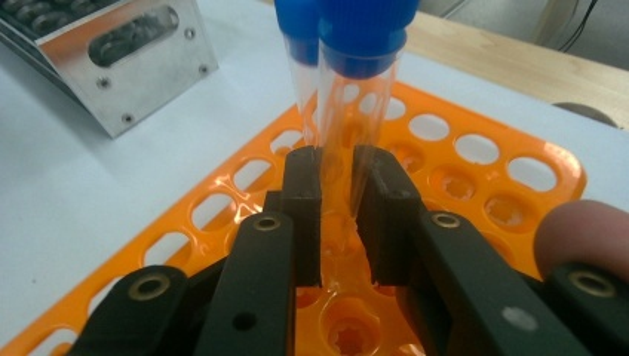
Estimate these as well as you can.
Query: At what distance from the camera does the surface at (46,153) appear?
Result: 227 mm
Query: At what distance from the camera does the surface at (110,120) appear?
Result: 222 mm
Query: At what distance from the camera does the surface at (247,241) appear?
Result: 68 mm
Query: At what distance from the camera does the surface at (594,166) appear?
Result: 184 mm
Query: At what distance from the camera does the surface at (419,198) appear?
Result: 76 mm
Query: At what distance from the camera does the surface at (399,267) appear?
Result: 81 mm
